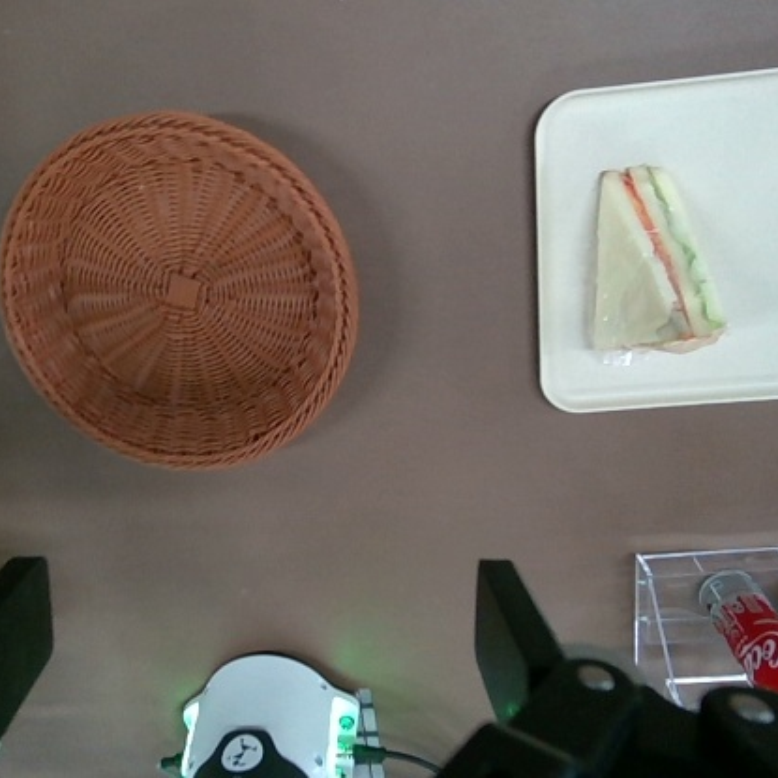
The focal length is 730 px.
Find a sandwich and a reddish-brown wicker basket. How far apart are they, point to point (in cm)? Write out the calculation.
Sandwich: at (653, 299), depth ~ 56.9 cm
Reddish-brown wicker basket: at (179, 282), depth ~ 61.3 cm
Difference in the image plane ~ 38.1 cm
Depth difference = 61.3 - 56.9 = 4.4 cm
Distance = sqrt(difference in the image plane**2 + depth difference**2) = sqrt(38.1**2 + 4.4**2) = 38.4 cm
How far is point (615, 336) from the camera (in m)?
0.607
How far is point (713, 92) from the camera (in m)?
0.545
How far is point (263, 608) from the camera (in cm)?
73.5
